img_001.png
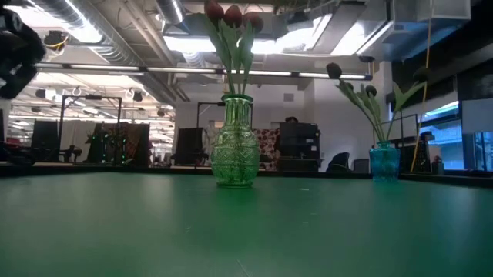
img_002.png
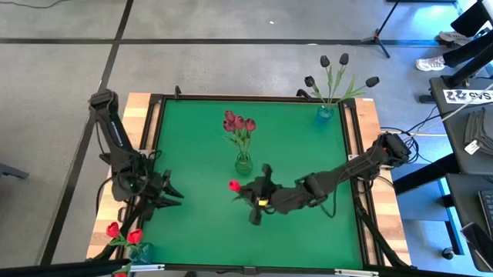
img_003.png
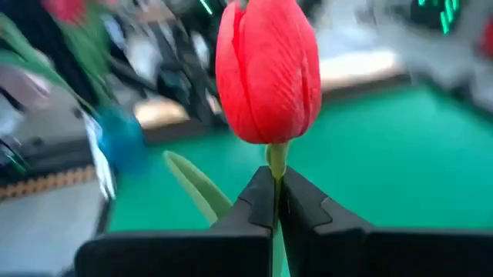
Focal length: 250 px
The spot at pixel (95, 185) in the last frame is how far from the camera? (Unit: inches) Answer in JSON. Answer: {"estimate_in": 17.6}
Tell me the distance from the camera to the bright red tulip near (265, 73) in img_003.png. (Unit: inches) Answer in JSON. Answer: {"estimate_in": 3.1}
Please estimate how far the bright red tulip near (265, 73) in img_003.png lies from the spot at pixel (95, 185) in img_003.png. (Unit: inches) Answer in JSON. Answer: {"estimate_in": 18.7}
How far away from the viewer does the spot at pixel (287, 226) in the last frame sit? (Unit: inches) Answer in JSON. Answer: {"estimate_in": 3.2}
